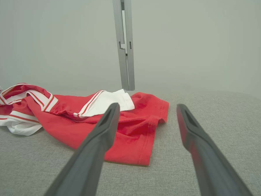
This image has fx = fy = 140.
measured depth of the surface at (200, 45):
669 millimeters
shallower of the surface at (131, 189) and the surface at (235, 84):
The surface at (131, 189)
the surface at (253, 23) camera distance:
590 millimeters
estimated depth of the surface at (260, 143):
252 millimeters
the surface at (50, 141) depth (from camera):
294 millimeters
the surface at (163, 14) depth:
634 millimeters
